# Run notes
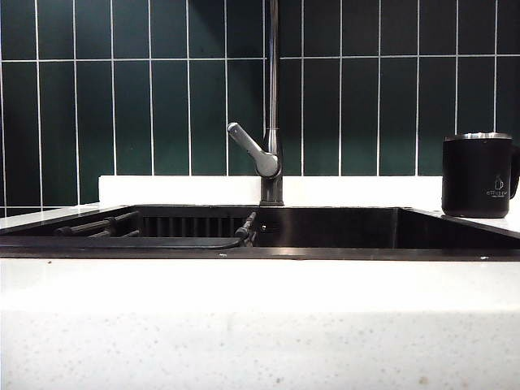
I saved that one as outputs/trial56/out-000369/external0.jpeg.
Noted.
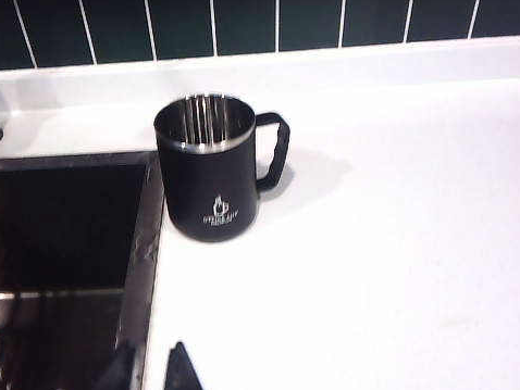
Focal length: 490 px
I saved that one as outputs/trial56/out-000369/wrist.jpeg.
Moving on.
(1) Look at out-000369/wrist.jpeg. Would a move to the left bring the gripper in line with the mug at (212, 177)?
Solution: no
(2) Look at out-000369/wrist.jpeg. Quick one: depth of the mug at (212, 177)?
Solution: 393 mm
